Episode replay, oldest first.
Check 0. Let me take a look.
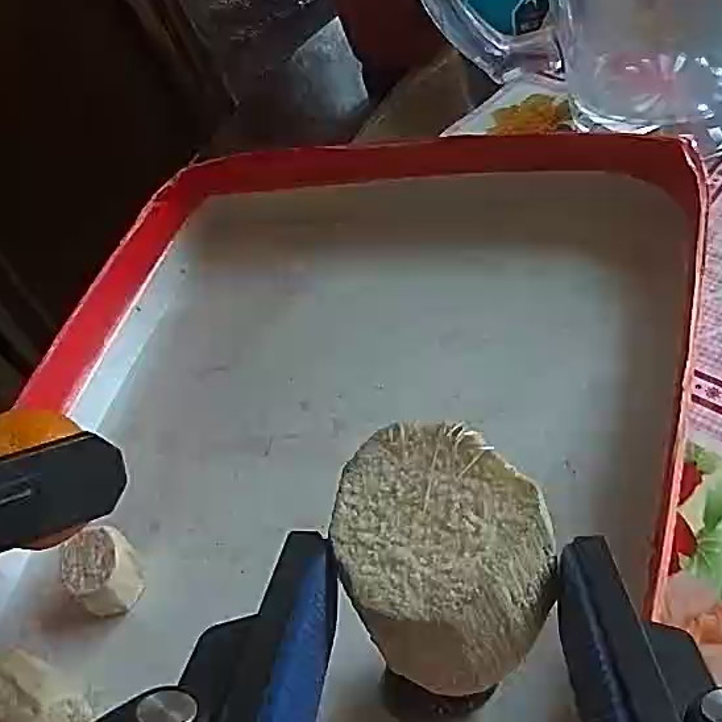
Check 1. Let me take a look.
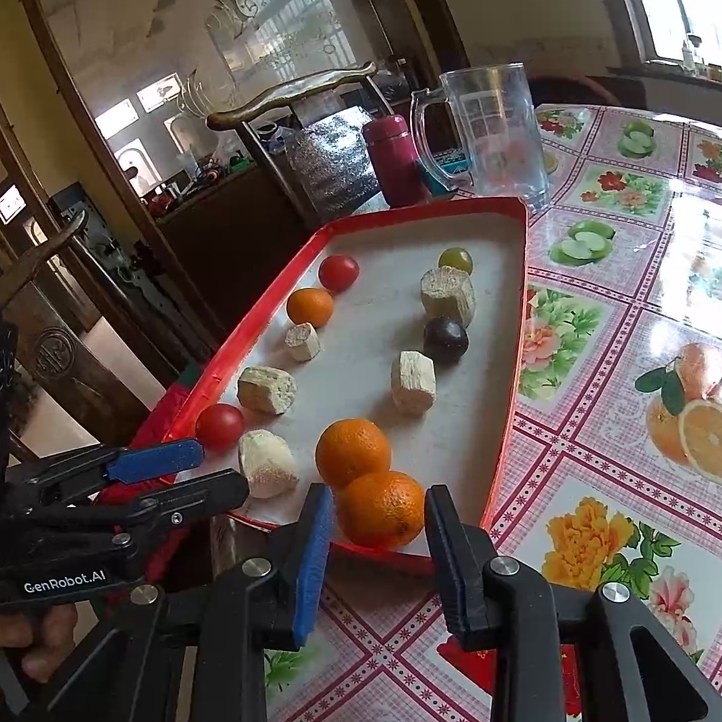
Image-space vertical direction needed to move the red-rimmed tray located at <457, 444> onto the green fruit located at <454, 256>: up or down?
up

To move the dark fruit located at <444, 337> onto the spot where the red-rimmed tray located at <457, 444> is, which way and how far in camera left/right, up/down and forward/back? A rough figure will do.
right: 0 centimetres / down: 6 centimetres / back: 3 centimetres

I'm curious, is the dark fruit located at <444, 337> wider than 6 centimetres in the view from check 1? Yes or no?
no

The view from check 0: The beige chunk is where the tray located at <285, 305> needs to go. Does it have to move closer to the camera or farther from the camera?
closer

